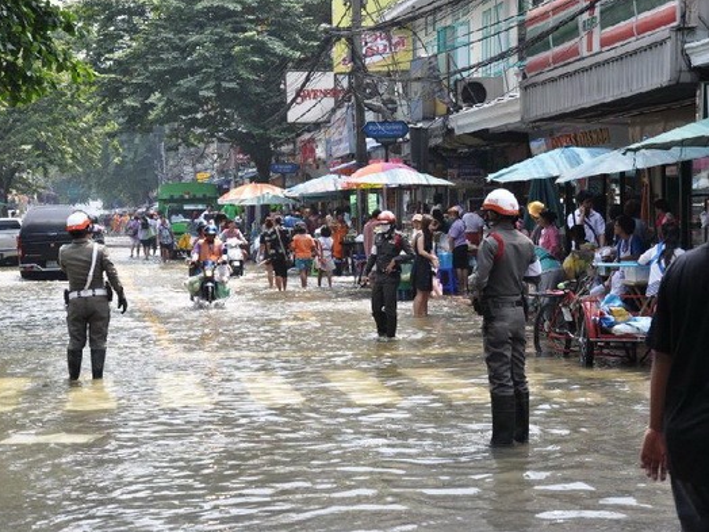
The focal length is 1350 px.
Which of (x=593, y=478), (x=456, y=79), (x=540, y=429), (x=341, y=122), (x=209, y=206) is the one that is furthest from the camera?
(x=209, y=206)

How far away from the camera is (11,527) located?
7096mm

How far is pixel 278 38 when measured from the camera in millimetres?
49599

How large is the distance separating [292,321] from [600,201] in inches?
292

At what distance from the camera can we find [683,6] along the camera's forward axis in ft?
60.9

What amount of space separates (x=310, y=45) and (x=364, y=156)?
17.8m

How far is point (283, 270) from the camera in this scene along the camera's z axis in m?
28.0

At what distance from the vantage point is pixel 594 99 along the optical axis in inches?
829

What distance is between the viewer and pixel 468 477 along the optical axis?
8257 millimetres

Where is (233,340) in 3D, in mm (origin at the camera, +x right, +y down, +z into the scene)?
(-1600, 983, 17876)

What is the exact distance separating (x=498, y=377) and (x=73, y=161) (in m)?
60.7

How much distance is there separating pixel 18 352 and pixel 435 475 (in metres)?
9.61

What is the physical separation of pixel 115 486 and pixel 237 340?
978 centimetres

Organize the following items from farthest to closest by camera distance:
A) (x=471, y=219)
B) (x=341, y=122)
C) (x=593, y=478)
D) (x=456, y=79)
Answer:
(x=341, y=122) > (x=456, y=79) > (x=471, y=219) > (x=593, y=478)

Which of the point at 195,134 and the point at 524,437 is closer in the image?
the point at 524,437

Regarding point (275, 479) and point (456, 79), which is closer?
point (275, 479)

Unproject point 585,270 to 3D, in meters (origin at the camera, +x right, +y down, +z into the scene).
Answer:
(2.80, 0.05, 16.47)

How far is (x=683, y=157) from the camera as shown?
55.1 ft

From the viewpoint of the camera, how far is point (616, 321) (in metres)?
13.9

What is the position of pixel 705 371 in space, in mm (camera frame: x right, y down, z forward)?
(1089, 327, 4210)

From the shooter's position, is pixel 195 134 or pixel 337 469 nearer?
pixel 337 469

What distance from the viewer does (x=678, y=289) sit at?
14.0ft

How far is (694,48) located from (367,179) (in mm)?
9846
